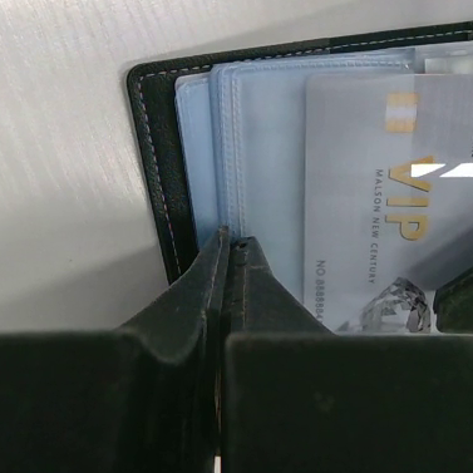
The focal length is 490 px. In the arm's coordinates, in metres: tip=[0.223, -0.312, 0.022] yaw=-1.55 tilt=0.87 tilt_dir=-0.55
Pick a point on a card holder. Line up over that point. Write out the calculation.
Card holder: at (149, 80)
Where the gripper would land: (224, 240)
Error right in the image ≈ -0.024 m
Error up in the image ≈ 0.050 m
Image right, in the arm's axes = (cos(yaw), sin(yaw)) = (cos(-1.55), sin(-1.55)) = (0.021, -1.000)
Image up, in the arm's axes = (-sin(yaw), cos(yaw)) = (1.000, 0.021)
Move = error right × image right + error up × image up = -0.024 × (0.021, -1.000) + 0.050 × (1.000, 0.021) = (0.049, 0.025) m
New position = tip + move = (0.223, -0.312) + (0.049, 0.025) = (0.272, -0.287) m
Distance to move = √(0.049² + 0.025²) = 0.055 m
Lined up before moving (within 0.02 m)? 0.055 ≥ 0.02, so no
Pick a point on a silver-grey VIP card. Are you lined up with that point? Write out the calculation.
Silver-grey VIP card: at (400, 146)
Where the gripper would land: (224, 240)
Error right in the image ≈ 0.034 m
Error up in the image ≈ 0.032 m
Image right, in the arm's axes = (cos(yaw), sin(yaw)) = (cos(-1.55), sin(-1.55)) = (0.021, -1.000)
Image up, in the arm's axes = (-sin(yaw), cos(yaw)) = (1.000, 0.021)
Move = error right × image right + error up × image up = 0.034 × (0.021, -1.000) + 0.032 × (1.000, 0.021) = (0.033, -0.033) m
New position = tip + move = (0.223, -0.312) + (0.033, -0.033) = (0.256, -0.345) m
Distance to move = √(0.033² + (-0.033)²) = 0.047 m
Lined up (within 0.02 m)? 0.047 ≥ 0.02, so no
